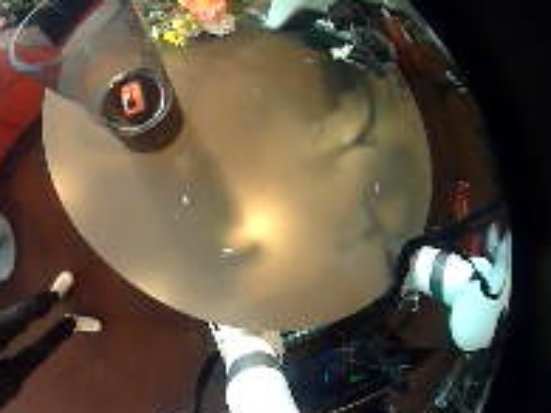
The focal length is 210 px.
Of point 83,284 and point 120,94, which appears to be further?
point 83,284

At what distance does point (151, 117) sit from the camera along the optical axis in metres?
0.23

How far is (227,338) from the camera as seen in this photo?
14.56 inches

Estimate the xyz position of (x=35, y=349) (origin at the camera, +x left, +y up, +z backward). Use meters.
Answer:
(0.973, -0.639, -0.355)

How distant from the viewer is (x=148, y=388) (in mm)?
877

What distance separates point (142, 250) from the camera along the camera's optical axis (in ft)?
1.00

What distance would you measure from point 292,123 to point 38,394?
2.49 m

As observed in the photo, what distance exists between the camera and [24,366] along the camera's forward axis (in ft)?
0.81

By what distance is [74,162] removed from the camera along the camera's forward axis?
0.28 metres

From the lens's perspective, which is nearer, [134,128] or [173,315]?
[134,128]

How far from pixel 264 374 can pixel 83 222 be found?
400 millimetres

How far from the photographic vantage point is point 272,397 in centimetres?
21.0

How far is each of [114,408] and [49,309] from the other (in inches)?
39.06

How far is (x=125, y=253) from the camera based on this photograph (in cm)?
29.4

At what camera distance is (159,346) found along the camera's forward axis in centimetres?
93.7

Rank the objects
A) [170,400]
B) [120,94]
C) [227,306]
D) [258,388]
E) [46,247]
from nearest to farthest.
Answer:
[120,94] → [258,388] → [227,306] → [46,247] → [170,400]

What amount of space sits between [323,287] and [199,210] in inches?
9.99

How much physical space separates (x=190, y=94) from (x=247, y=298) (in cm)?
36.7

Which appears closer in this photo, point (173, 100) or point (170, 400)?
point (173, 100)

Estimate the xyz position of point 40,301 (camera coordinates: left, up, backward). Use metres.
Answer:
(1.077, -0.441, -0.504)

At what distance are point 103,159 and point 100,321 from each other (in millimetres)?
1168

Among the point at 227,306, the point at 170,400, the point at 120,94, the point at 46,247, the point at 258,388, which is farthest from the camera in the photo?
the point at 170,400

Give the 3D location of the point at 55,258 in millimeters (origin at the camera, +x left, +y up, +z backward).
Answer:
(1283, -268, -768)
